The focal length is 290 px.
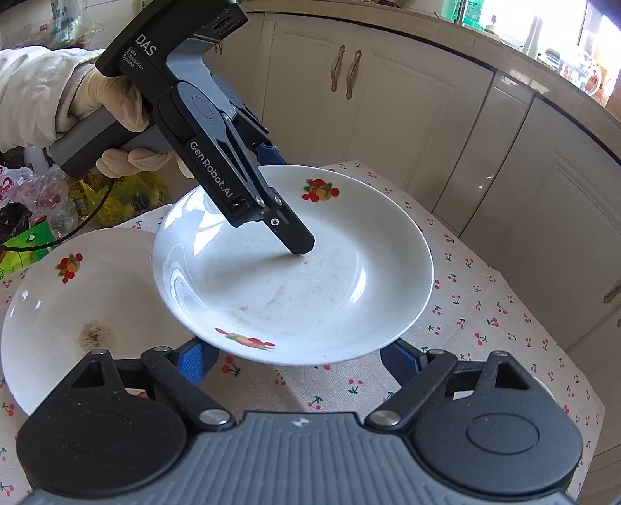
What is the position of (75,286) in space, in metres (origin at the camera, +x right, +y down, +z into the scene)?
(-0.198, 0.018, 0.199)

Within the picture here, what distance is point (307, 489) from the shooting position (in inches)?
1.48

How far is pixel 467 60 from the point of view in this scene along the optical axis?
381mm

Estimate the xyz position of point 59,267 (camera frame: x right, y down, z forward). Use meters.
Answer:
(-0.219, 0.002, 0.196)

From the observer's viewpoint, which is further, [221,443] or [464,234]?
[464,234]

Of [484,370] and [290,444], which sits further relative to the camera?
[484,370]

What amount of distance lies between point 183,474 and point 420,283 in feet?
0.451

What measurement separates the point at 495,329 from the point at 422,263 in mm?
192

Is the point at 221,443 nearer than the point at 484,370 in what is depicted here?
Yes

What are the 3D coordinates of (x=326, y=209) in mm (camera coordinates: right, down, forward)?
(18, -39, 200)

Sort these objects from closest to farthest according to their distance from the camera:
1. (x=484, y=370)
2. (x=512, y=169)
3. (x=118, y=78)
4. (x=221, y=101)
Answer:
(x=484, y=370) < (x=118, y=78) < (x=221, y=101) < (x=512, y=169)

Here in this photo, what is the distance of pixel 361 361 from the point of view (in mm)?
220

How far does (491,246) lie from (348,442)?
2.042ft

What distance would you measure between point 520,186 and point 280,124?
31.14 inches

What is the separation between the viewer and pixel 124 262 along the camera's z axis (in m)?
0.219

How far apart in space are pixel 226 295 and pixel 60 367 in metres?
0.168

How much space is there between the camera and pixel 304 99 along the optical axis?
78.7 cm

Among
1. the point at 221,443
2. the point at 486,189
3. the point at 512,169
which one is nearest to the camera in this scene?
the point at 221,443

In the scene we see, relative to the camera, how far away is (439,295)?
27.8cm

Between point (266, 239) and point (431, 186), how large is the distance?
1.809ft

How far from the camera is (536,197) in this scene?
397 millimetres

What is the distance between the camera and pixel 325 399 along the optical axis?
195mm

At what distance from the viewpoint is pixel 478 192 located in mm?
501
